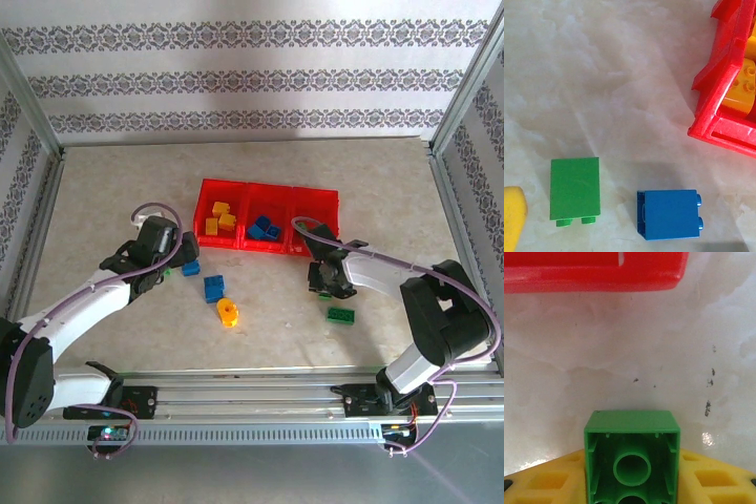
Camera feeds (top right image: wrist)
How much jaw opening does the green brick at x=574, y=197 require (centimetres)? About 3.2cm
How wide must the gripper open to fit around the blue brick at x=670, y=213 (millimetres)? About 32mm
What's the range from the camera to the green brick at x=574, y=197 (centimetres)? About 16.0cm
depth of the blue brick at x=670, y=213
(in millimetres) About 170mm
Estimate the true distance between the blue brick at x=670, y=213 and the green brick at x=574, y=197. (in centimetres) About 6.5cm
